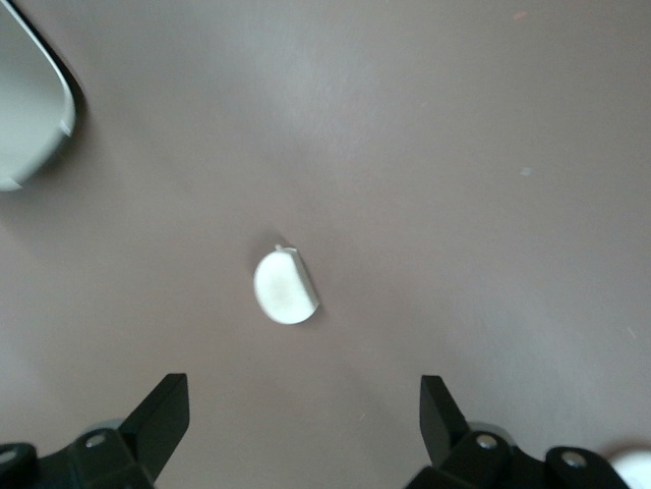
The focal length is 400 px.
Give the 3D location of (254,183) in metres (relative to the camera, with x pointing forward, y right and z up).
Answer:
(0.357, -0.067, 0.059)

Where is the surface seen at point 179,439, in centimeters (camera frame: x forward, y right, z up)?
(14.4, -5.5, -7.0)

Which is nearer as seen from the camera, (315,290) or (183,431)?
(183,431)

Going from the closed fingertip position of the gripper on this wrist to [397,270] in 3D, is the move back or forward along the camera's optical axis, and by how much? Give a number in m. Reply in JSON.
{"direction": "forward", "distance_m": 0.187}

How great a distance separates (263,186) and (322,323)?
0.136 metres

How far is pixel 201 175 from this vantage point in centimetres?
36.2

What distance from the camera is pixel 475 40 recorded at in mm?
320

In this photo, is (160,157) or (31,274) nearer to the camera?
(160,157)

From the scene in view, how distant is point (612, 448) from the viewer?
0.348m

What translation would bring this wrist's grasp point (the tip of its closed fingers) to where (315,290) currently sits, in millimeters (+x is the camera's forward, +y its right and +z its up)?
(199, -2, 24)

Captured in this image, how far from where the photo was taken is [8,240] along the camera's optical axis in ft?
1.298

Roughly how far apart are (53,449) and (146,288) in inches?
8.54

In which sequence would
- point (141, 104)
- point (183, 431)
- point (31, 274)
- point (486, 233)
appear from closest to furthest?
1. point (183, 431)
2. point (486, 233)
3. point (141, 104)
4. point (31, 274)

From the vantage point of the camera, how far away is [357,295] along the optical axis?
0.359 meters

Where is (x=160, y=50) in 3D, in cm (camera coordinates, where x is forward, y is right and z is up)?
(35.2, -15.2, 17.8)

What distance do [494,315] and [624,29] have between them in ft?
0.813

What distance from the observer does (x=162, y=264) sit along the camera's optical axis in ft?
1.242

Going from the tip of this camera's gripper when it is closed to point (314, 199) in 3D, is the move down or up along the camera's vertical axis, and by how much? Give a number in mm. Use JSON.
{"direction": "up", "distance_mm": 107}

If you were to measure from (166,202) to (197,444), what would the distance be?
0.246 m

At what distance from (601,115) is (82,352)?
526 millimetres

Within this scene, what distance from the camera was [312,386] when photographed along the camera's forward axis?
37.6cm

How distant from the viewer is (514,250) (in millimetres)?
337

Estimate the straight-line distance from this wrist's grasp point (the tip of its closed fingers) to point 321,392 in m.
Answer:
0.224

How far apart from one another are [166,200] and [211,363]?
0.163 m

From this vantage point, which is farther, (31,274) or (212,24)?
(31,274)

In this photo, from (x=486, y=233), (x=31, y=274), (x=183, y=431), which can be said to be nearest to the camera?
(x=183, y=431)

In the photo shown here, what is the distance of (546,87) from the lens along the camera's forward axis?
1.042 ft
